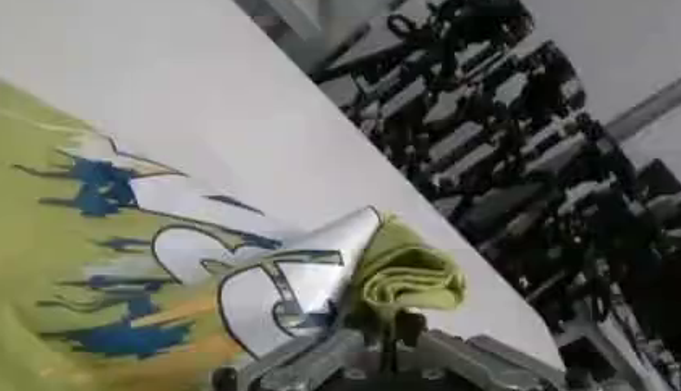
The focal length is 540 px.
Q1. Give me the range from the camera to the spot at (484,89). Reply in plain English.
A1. Somewhere near 1.2m.

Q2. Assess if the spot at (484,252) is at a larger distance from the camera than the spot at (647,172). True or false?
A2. False

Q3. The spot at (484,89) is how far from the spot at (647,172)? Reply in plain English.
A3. Roughly 1.1m.

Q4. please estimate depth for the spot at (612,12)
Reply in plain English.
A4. Roughly 1.6m from the viewpoint.

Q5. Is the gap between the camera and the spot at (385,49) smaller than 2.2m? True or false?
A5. True

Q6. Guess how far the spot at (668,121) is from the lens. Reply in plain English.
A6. About 1.8m.

